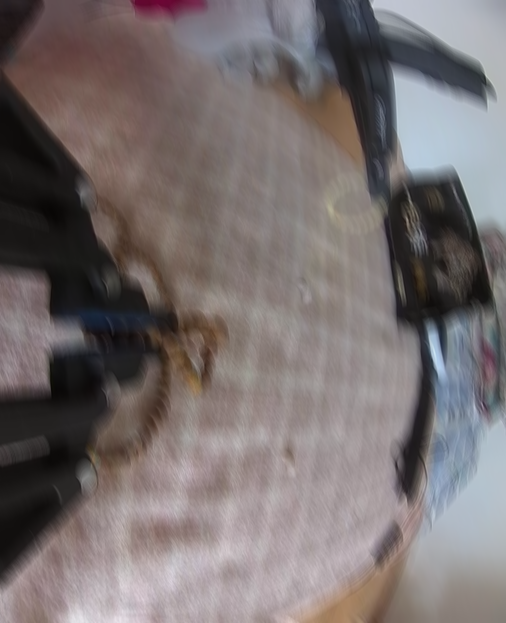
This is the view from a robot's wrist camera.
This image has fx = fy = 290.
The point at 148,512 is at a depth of 13.8 cm.
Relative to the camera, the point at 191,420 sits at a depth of 17.0 cm.
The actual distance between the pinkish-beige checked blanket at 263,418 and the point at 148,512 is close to 10.8 cm.
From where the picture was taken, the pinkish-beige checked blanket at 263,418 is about 20.3 cm away.
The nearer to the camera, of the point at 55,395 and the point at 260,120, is the point at 55,395.
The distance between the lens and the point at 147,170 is 18.2 cm.
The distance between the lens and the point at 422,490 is 39.6 cm.
